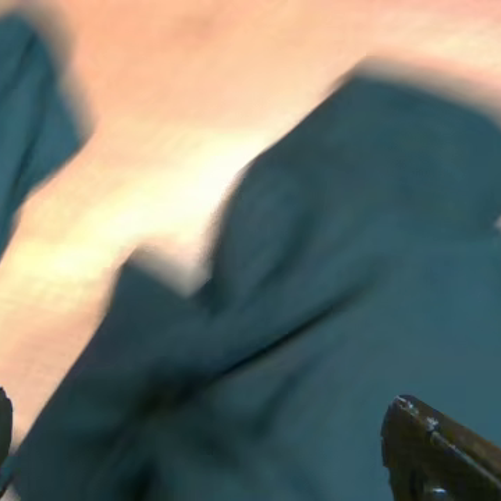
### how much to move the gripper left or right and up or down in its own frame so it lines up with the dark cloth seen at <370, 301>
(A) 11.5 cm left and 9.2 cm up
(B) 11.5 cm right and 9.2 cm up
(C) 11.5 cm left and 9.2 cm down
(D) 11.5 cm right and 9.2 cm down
(D)

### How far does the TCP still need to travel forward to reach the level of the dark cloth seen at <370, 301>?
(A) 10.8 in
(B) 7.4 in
(B)

